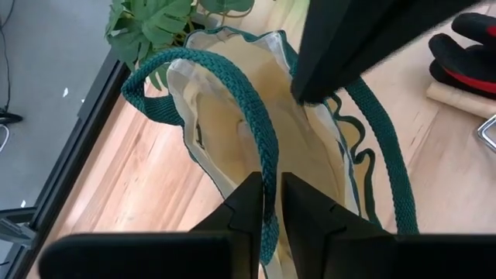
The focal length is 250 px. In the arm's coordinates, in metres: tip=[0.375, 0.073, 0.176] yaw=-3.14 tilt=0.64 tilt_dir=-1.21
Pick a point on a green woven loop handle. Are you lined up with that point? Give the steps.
Green woven loop handle: at (266, 172)
Where the gripper would land, going straight down: (273, 185)
Offset right in the picture ≈ 0.000 m
Offset up in the picture ≈ 0.004 m
Picture right, in the arm's axes = (cos(yaw), sin(yaw)) = (cos(-3.14), sin(-3.14)) = (-1.000, -0.002)
Picture up, in the arm's axes = (-sin(yaw), cos(yaw)) = (0.002, -1.000)
Move = offset right · picture right + offset up · picture up = 0.000 · (-1.000, -0.002) + 0.004 · (0.002, -1.000) = (0.000, -0.004) m
Goal = tip + move = (0.375, 0.073) + (0.000, -0.004) = (0.375, 0.069) m
Length of the move = √(0.000² + (-0.004)²) = 0.004 m
Lined up (within 0.02 m)? 0.004 < 0.02, so yes
